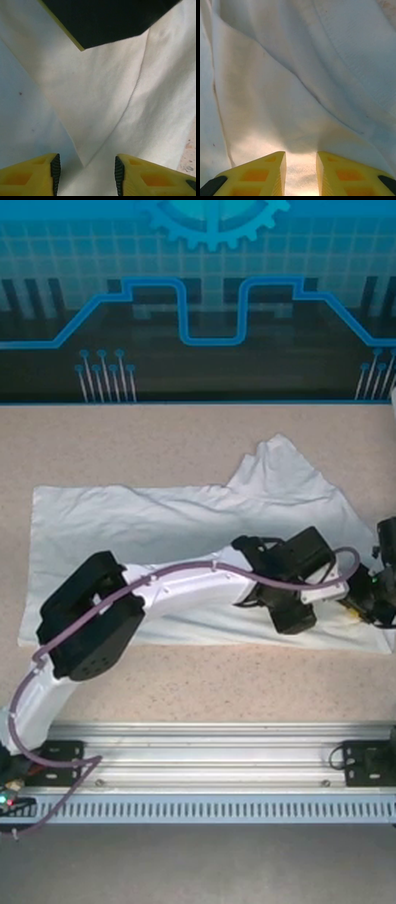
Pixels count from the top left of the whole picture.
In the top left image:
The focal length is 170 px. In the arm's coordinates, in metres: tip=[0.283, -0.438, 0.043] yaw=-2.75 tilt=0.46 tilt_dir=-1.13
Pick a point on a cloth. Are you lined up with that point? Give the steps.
Cloth: at (87, 174)
Going straight down, the gripper lands at: (87, 148)
Error right in the image ≈ -0.001 m
Error up in the image ≈ -0.020 m
Image right, in the arm's axes = (cos(yaw), sin(yaw)) = (cos(-2.75), sin(-2.75)) = (-0.924, -0.382)
Image up, in the arm's axes = (-sin(yaw), cos(yaw)) = (0.382, -0.924)
Move = error right × image right + error up × image up = -0.001 × (-0.924, -0.382) + (-0.020) × (0.382, -0.924) = (-0.007, 0.019) m
Target = tip + move = (0.283, -0.438) + (-0.007, 0.019) = (0.276, -0.419) m
Distance to move = √((-0.007)² + 0.019²) = 0.02025 m
Lined up (within 0.02 m)? 0.02025 ≥ 0.02, so no
